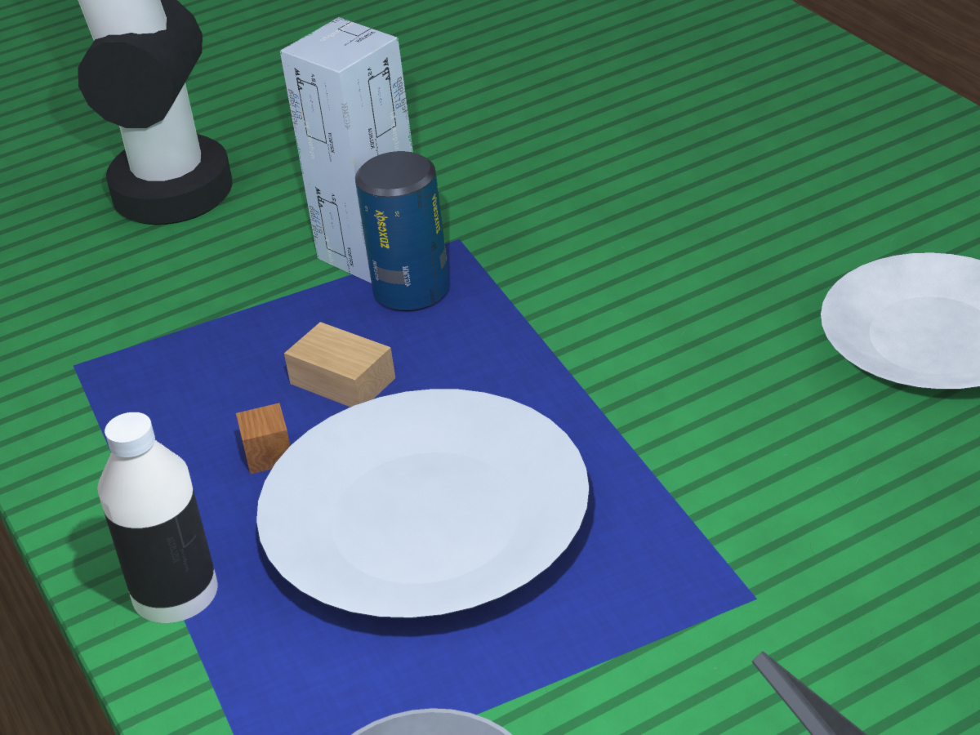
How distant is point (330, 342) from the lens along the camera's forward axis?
53.96 inches

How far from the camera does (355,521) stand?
1.245 meters

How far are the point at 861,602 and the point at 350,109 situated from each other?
564 mm

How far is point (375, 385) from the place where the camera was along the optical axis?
1356 millimetres

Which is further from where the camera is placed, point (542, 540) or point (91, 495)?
point (91, 495)

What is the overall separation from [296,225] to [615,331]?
33.9 cm

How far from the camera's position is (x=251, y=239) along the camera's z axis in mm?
1555

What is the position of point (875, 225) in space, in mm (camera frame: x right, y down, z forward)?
(334, -123, 1487)

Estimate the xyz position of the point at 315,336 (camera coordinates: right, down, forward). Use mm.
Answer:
(-140, -25, 1378)

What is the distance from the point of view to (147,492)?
3.675ft

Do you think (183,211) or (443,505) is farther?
(183,211)

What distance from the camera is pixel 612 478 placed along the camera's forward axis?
1.262 metres

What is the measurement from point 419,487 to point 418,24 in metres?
0.750

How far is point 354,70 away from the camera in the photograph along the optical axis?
136.8cm

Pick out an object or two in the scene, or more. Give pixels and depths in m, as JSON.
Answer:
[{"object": "can", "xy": [403, 230], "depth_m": 1.392}, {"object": "plate", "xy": [422, 503], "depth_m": 1.253}]

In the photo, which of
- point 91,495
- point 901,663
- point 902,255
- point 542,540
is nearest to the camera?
point 901,663

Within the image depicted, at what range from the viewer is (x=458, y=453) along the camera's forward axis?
129.3cm

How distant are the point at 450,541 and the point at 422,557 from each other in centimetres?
2.4
